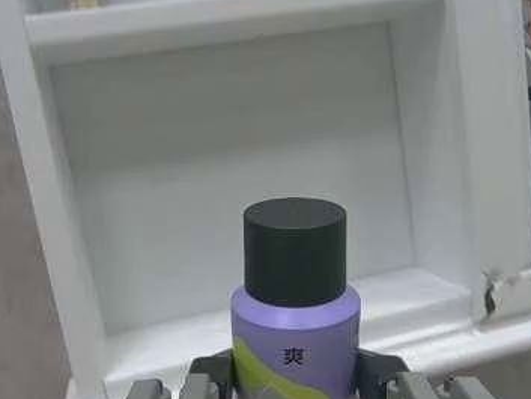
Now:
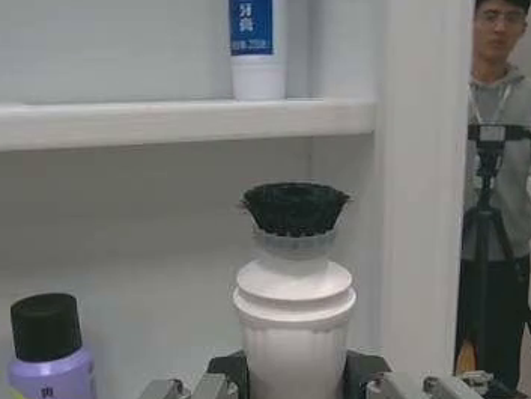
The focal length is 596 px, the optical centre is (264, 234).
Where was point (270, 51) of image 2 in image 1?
out of view
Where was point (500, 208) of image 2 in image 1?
out of view
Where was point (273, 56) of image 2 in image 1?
out of view
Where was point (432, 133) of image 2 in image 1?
out of view
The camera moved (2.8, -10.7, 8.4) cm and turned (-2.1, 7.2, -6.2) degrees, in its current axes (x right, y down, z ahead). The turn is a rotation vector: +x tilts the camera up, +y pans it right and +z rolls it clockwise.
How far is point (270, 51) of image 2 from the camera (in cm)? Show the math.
In image 1: out of view, so can't triangulate
Estimated depth: about 34.7 cm
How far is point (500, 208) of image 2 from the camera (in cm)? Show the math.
In image 1: out of view, so can't triangulate
Estimated depth: about 202.8 cm
